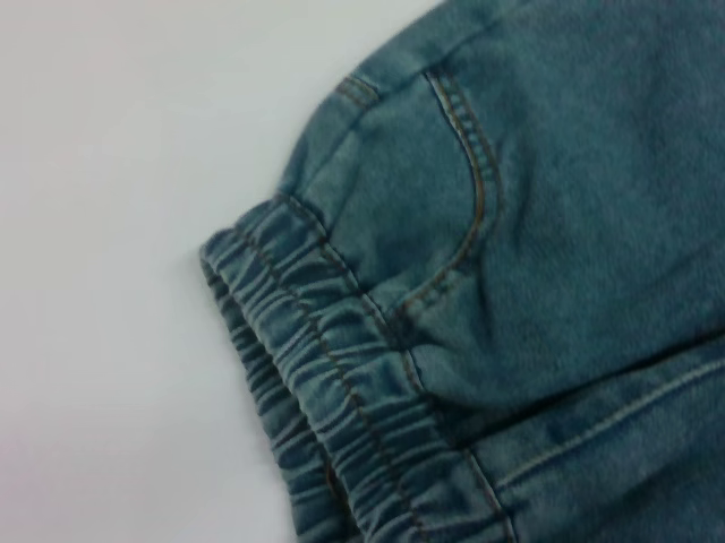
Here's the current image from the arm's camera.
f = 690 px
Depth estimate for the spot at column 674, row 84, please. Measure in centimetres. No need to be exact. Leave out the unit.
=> 29
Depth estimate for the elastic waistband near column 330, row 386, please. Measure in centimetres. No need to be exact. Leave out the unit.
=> 24
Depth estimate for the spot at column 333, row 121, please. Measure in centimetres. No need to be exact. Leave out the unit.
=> 29
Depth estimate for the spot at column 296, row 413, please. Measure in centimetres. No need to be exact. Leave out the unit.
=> 25
